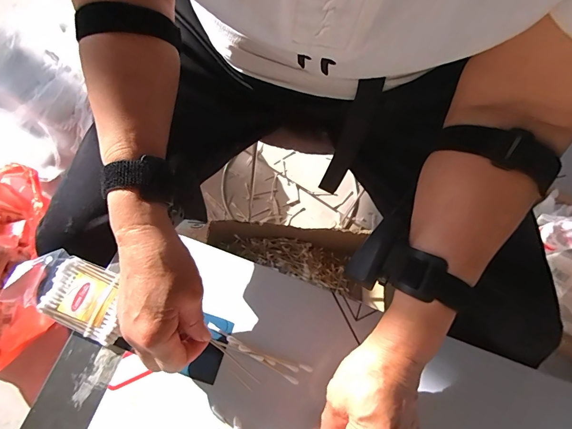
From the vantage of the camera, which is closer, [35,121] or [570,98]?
[570,98]

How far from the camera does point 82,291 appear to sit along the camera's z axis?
0.32 meters

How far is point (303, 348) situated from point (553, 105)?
0.27m

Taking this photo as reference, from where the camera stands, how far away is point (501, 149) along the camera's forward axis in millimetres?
259

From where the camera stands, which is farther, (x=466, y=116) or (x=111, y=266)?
(x=111, y=266)

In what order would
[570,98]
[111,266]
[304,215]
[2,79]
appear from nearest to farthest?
[570,98]
[111,266]
[2,79]
[304,215]

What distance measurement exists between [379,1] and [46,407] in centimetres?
40.9

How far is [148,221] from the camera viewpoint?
0.828ft

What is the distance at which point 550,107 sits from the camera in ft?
0.80

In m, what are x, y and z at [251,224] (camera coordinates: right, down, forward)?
(-0.072, 0.020, 0.691)

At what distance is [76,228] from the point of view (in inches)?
13.20

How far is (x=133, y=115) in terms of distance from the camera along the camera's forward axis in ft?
0.84

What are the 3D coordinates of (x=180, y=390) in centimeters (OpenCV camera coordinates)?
(-9.9, 16.4, 31.6)

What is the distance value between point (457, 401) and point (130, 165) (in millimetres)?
382

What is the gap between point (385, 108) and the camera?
360 millimetres

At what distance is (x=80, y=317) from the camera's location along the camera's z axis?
0.31m

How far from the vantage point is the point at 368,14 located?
197mm

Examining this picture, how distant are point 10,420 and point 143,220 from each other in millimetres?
739

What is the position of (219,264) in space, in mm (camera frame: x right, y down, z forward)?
(-71, 53, 361)

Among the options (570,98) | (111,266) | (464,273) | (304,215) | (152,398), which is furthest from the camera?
(304,215)

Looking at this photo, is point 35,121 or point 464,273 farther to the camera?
point 35,121

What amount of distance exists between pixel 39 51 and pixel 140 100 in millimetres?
630
